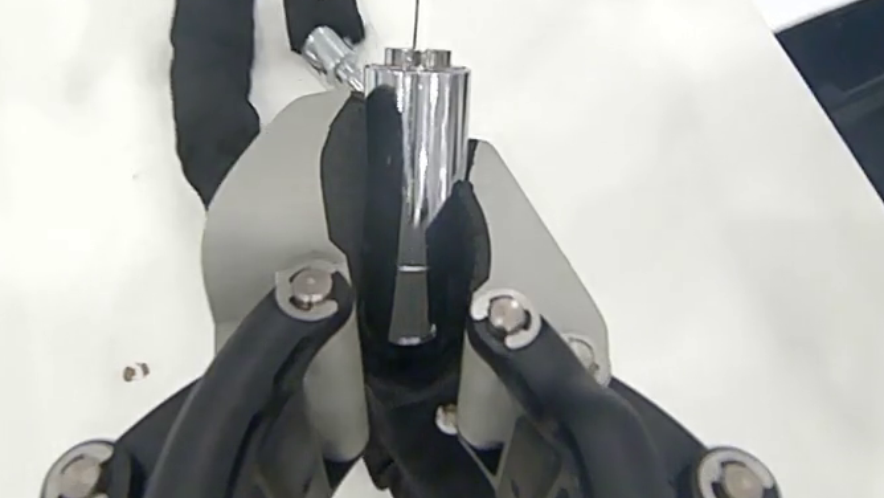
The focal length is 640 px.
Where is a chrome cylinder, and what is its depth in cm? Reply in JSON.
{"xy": [429, 88], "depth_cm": 11.4}
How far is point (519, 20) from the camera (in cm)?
27.9
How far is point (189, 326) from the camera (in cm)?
23.2
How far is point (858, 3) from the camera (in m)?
0.566
